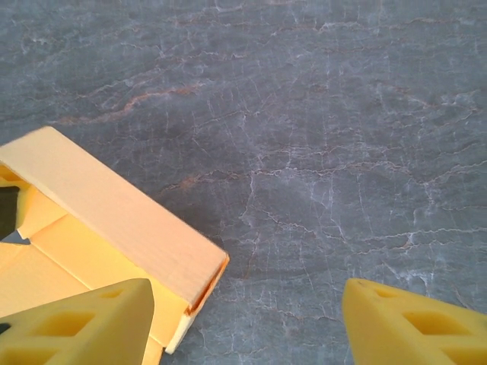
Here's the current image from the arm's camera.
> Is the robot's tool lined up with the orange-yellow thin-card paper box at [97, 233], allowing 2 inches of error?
no
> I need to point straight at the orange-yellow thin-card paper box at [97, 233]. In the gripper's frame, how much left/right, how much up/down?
left: 3.2 inches / down: 1.0 inches
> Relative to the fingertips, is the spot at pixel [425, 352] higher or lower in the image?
lower
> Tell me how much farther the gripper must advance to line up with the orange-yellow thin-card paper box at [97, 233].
about 2.5 inches
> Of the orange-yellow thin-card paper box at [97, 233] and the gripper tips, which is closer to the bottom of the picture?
the gripper tips
